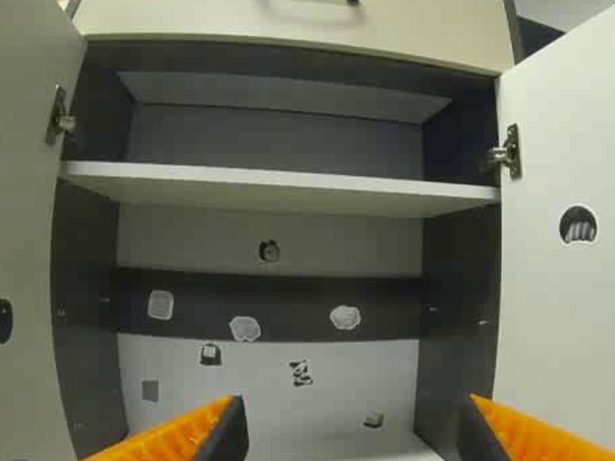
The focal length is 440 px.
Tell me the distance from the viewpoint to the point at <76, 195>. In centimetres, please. 52.3
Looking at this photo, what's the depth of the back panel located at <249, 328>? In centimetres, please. 83.2
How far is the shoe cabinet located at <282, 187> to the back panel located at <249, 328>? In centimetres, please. 45.3
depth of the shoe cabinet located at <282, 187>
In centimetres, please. 48.4
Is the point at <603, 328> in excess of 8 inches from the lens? yes
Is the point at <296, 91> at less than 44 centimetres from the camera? no
